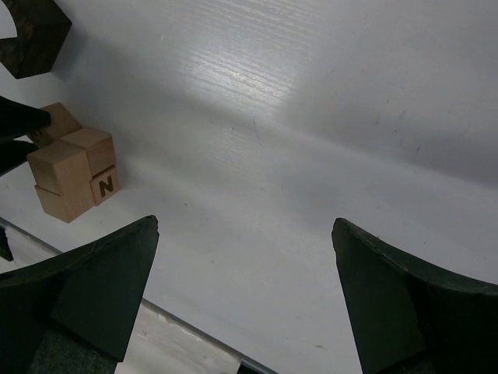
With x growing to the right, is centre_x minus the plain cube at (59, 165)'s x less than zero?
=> no
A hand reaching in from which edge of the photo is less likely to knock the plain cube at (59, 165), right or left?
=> right
